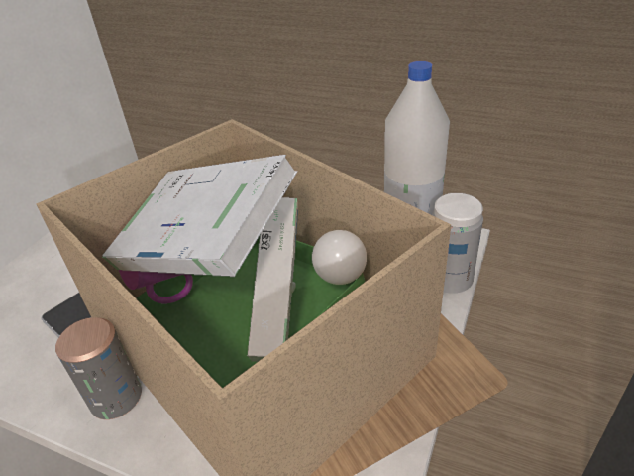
For the bottle at pixel column 416, row 142 and the surface at column 503, row 212, whose distance to the camera is larger? The surface at column 503, row 212.
How far does the camera sit from the jar at pixel column 461, row 238, in centimetres? A rough figure will do. Spell it out. Seventy-one centimetres.
The can at pixel column 99, row 367 is how far from the camera, in centimetres? A rough figure will do. Spell it out. Fifty-nine centimetres.
Tell me how far into the scene the ball at pixel column 339, row 257 sits, measured from the camera. I need it in centimetres. A rough figure will do. Spell it out. Sixty centimetres.
The surface at column 365, row 289 is how far from the camera, in centimetres? A rough figure will do. Spell it out. Forty-nine centimetres.
